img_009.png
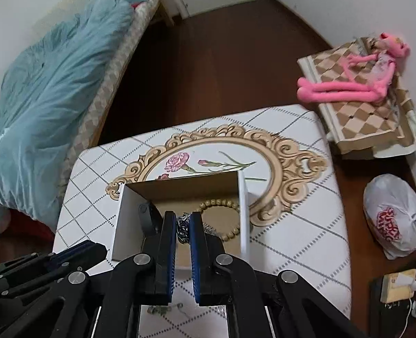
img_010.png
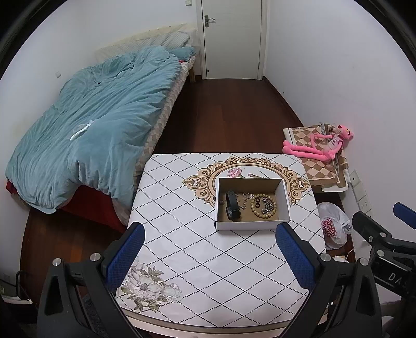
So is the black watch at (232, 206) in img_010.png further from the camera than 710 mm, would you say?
no
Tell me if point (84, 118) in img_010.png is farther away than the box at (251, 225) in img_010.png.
yes
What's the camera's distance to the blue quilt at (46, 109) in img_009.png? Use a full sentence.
The blue quilt at (46, 109) in img_009.png sits 446 mm from the camera.
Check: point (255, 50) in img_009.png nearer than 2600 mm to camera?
yes
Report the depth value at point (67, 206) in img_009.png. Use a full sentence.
Relative to the camera, point (67, 206) in img_009.png sits at a depth of 416 mm.
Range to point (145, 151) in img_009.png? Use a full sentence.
The distance from the camera to point (145, 151) in img_009.png is 421 mm.
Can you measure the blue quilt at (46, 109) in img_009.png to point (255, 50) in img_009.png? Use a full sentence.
A straight line from the blue quilt at (46, 109) in img_009.png to point (255, 50) in img_009.png would be 1231 mm long.
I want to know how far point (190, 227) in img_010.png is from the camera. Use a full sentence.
The distance between the lens and point (190, 227) in img_010.png is 405 mm.
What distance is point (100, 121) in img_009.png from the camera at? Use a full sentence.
Looking through the camera, point (100, 121) in img_009.png is about 634 mm away.
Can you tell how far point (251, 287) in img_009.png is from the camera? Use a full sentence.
Measured from the camera, point (251, 287) in img_009.png is 65 mm away.
